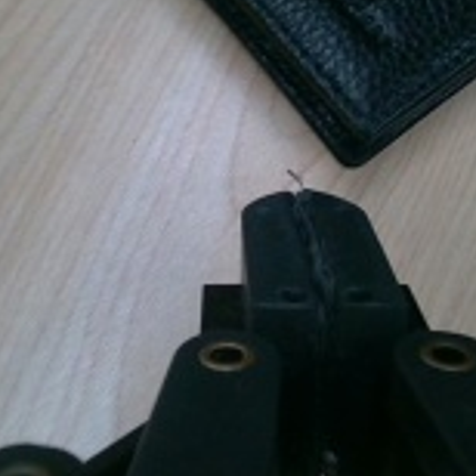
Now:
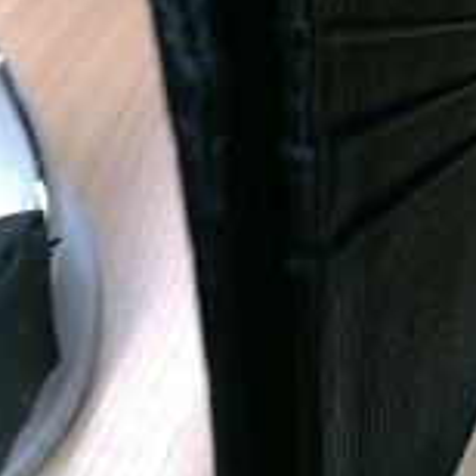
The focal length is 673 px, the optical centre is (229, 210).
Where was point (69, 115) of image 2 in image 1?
out of view
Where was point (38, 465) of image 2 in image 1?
out of view
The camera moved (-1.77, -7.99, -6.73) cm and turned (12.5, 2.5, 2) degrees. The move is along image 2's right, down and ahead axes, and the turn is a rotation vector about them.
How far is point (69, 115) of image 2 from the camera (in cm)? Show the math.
In image 1: out of view, so can't triangulate
Estimated depth ~ 27.8 cm
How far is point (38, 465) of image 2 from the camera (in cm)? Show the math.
In image 1: out of view, so can't triangulate
Estimated depth ~ 20.7 cm
